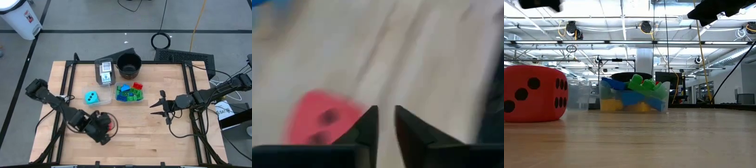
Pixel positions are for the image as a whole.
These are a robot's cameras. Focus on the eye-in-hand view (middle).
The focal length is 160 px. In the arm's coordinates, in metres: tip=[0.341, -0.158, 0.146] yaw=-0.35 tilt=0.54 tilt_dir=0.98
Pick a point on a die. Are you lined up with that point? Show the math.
Die: pixel (319, 122)
Going straight down, the gripper lands at: (364, 110)
Offset right in the image: about -0.071 m
Offset up in the image: about -0.018 m
Image right, in the arm's axes = (cos(yaw), sin(yaw)) = (cos(-0.35), sin(-0.35)) = (0.939, -0.343)
Image up, in the arm's axes = (-sin(yaw), cos(yaw)) = (0.343, 0.939)
Move = offset right * image right + offset up * image up = -0.071 * (0.939, -0.343) + (-0.018) * (0.343, 0.939) = (-0.073, 0.007) m
New position = tip + move = (0.341, -0.158) + (-0.073, 0.007) = (0.268, -0.151) m
Length of the move = sqrt((-0.073)^2 + 0.007^2) = 0.073 m
Lined up (within 0.02 m)? 0.073 >= 0.02, so no
